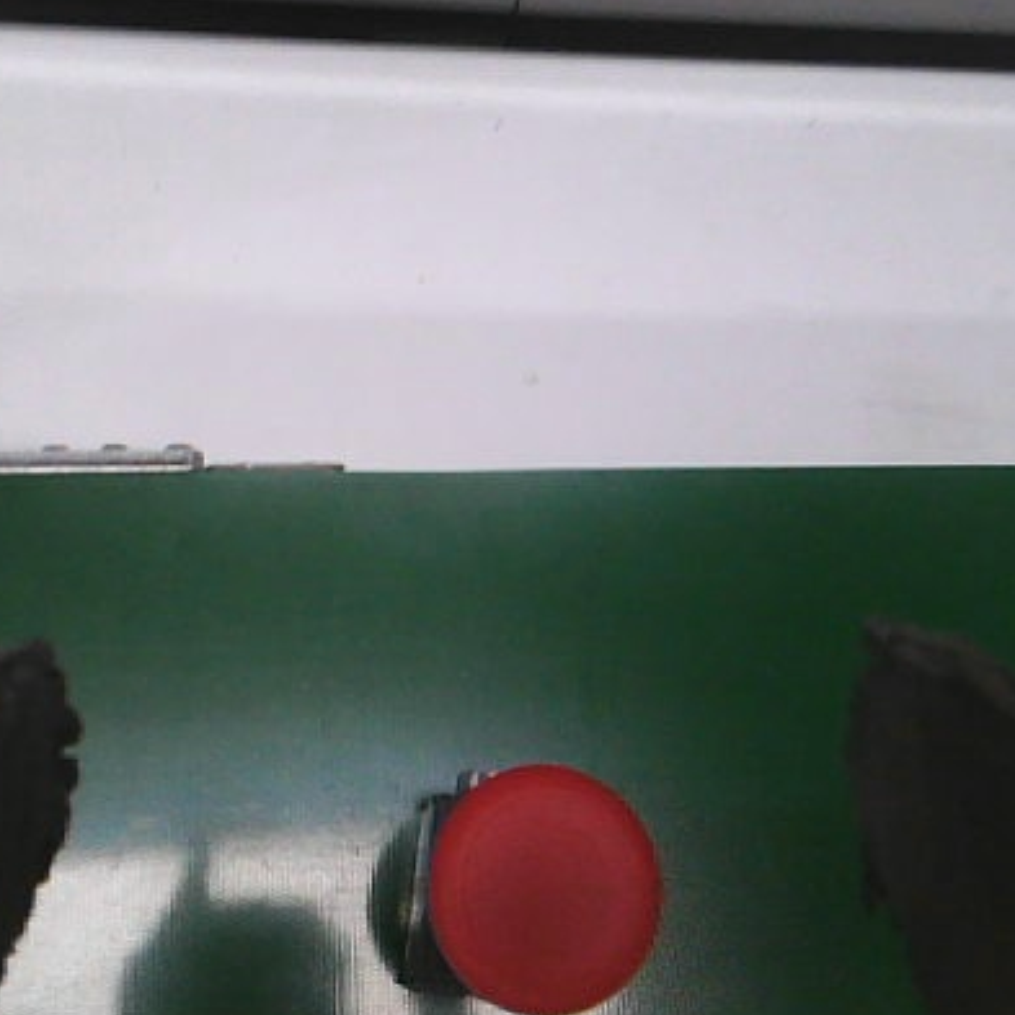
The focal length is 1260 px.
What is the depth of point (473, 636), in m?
0.287
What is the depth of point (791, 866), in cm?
27.8
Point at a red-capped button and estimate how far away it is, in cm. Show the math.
Pixel: (546, 884)
Endpoints: (430, 891), (659, 891)
Apparent size = 659 - 430 = 229 px
Physical size ≈ 3.5 cm
Depth = focal length * physical size / apparent size = 1260 * 3.5 / 229 = 19.3 cm
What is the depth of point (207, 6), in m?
0.408
